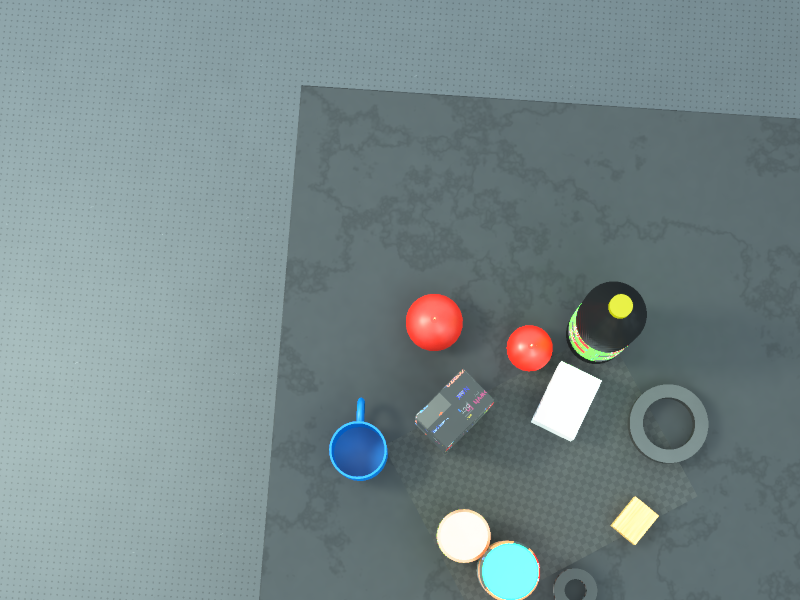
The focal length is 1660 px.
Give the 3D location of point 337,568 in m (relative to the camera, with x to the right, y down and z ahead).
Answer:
(-0.091, 0.391, 2.418)

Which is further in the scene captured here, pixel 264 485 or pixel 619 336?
pixel 264 485

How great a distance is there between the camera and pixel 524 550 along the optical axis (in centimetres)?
228.9

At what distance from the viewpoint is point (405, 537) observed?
242.3 cm

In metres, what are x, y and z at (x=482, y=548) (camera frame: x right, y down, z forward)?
(0.115, 0.345, 2.311)

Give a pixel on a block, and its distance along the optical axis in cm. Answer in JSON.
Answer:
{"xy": [634, 520], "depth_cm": 240.0}

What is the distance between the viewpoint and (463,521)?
231.6cm

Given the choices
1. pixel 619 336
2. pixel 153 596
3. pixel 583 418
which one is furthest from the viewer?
pixel 153 596

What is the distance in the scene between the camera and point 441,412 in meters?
2.291

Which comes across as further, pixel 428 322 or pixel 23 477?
pixel 23 477

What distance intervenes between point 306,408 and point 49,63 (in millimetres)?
1069

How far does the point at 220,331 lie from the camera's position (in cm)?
307.9

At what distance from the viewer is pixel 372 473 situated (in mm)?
2350

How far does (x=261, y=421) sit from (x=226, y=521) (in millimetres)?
192

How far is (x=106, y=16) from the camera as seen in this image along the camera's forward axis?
3.167 metres

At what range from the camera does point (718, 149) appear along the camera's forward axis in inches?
98.45

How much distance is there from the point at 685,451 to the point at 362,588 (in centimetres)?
50.9

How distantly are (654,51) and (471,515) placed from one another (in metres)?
1.195
